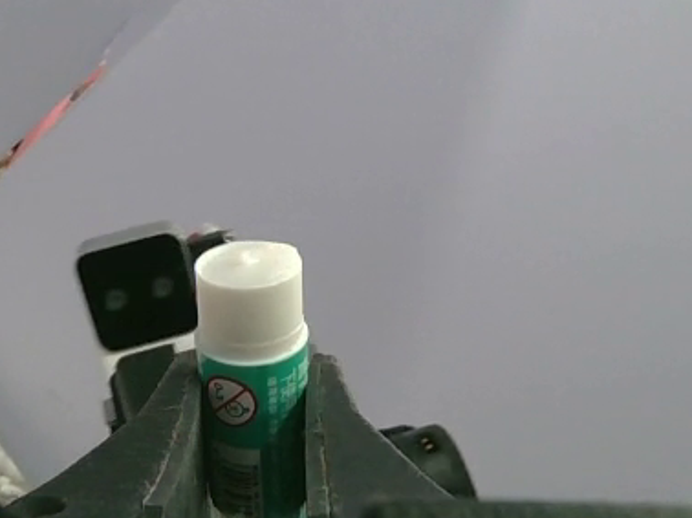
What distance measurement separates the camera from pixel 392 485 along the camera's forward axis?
0.270ft

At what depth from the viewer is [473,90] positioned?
820mm

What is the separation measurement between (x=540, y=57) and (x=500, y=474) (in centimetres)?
46.1

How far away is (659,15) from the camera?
798 mm

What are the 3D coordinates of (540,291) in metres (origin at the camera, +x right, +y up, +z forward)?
(0.211, -0.036, 0.797)

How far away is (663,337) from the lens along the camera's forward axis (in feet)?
2.55

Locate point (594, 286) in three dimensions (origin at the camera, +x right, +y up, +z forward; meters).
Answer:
(0.265, -0.030, 0.790)

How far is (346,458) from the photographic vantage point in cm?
9.0

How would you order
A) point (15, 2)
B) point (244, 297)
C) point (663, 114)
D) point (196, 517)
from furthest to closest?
point (663, 114), point (15, 2), point (244, 297), point (196, 517)

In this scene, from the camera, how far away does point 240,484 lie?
11.0 cm

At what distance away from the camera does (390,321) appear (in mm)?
816

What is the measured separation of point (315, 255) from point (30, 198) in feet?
1.23

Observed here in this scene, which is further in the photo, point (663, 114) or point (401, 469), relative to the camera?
point (663, 114)

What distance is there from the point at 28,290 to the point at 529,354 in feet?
2.00

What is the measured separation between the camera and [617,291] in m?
0.79

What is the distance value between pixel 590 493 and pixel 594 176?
0.34 meters

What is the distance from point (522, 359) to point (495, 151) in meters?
0.23

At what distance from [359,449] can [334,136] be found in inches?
30.06

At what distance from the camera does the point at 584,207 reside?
79.6 centimetres

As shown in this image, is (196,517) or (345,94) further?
(345,94)

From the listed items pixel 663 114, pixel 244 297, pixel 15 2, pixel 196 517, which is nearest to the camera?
pixel 196 517

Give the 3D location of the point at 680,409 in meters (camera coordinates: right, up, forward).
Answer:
(0.350, -0.158, 0.771)

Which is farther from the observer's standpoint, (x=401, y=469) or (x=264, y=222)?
(x=264, y=222)
